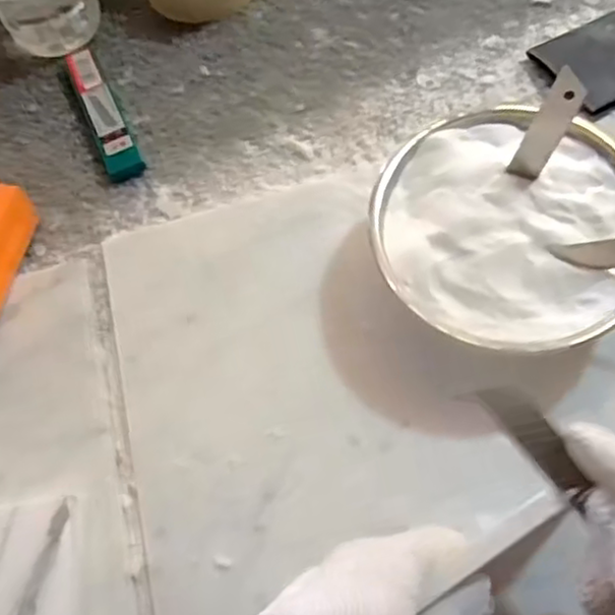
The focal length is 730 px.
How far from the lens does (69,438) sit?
1.329 ft

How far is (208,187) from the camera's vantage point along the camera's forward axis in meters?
0.480

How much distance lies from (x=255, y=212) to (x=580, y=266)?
0.199 m

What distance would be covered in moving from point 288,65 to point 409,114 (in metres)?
0.097

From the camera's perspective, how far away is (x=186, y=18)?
0.543m

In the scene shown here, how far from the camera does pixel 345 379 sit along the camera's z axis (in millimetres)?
402

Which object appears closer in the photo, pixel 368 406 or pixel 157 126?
pixel 368 406

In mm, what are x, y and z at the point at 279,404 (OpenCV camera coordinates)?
(-15, 53, 401)

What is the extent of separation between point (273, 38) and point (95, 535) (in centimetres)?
35.8

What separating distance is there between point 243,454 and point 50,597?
0.371 feet

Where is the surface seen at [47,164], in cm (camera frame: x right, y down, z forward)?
(-17.5, -9.7, 50.5)

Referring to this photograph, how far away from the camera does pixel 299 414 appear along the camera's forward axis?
398 millimetres

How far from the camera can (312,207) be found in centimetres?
45.5

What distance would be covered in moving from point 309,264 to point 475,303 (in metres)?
0.111

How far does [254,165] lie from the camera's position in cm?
48.4

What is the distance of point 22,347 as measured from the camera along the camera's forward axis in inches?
17.17

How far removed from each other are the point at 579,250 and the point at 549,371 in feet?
0.216

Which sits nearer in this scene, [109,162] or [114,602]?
[114,602]

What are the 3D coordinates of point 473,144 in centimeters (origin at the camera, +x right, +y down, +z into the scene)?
(9.2, -9.1, 40.0)

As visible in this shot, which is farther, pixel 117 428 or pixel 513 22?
pixel 513 22

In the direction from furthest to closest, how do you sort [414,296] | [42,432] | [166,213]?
[166,213]
[42,432]
[414,296]

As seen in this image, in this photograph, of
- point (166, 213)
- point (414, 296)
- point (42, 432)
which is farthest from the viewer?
point (166, 213)

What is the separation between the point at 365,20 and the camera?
52.9 cm
